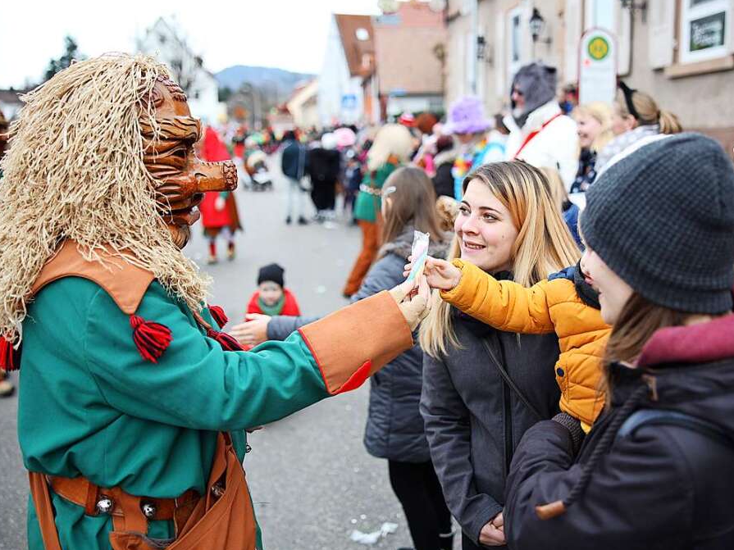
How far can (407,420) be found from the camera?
10.0 ft

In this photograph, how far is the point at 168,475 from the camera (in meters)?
1.59

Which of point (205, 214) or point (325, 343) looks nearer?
point (325, 343)

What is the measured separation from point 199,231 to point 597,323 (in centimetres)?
1385

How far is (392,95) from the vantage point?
34.2 meters

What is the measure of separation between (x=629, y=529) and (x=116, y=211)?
1271 millimetres

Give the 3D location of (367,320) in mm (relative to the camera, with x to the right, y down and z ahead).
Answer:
(0, 113, 1630)

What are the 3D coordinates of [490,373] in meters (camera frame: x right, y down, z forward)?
(0.39, 0.31, 2.08)

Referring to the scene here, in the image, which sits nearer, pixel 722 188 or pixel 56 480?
pixel 722 188

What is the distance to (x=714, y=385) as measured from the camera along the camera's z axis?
107cm

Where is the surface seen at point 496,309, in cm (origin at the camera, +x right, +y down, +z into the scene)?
(38, 10, 191)

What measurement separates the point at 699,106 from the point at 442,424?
782cm

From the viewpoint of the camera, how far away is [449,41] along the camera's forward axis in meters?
20.9

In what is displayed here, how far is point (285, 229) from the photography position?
13.8 m

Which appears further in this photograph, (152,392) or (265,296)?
(265,296)

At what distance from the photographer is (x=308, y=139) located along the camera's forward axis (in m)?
27.2

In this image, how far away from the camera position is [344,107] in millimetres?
29612

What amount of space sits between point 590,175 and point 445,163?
257 centimetres

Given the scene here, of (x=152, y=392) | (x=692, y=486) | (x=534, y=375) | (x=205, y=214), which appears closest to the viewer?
(x=692, y=486)

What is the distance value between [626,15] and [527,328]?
9423 millimetres

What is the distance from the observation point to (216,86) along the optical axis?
69614mm

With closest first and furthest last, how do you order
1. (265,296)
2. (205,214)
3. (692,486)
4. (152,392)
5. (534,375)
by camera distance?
1. (692,486)
2. (152,392)
3. (534,375)
4. (265,296)
5. (205,214)

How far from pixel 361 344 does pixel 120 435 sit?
612mm
